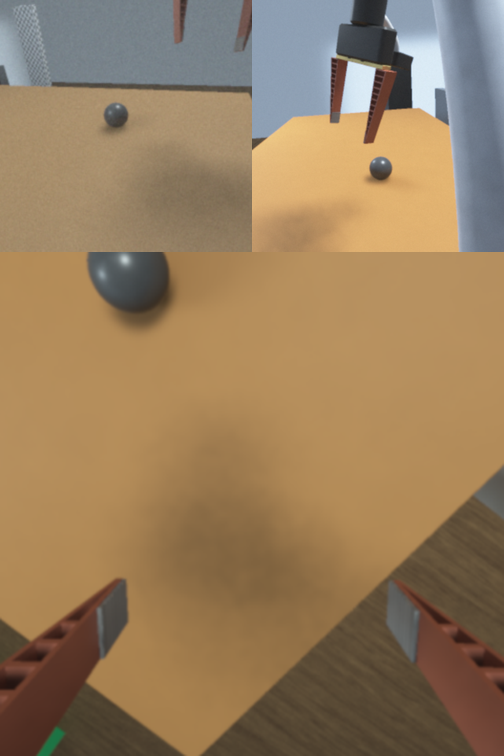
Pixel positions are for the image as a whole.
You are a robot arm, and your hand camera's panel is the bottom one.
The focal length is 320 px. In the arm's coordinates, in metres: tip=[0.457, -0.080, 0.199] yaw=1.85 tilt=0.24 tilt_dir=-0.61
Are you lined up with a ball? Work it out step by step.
Ball: at (128, 269)
Where the gripper would land: (293, 470)
Gap right in the picture ≈ -0.109 m
Gap up in the picture ≈ 0.148 m
Picture right, in the arm's axes = (cos(yaw), sin(yaw)) = (cos(1.85), sin(1.85)) = (-0.276, 0.961)
Picture up, in the arm's axes = (-sin(yaw), cos(yaw)) = (-0.961, -0.276)
Move = gap right × picture right + gap up × picture up = -0.109 × (-0.276, 0.961) + 0.148 × (-0.961, -0.276) = (-0.112, -0.146) m
New position = tip + move = (0.457, -0.080) + (-0.112, -0.146) = (0.345, -0.226) m
Distance to move = √((-0.112)² + (-0.146)²) = 0.184 m
Lined up (within 0.02 m)? 0.184 ≥ 0.02, so no
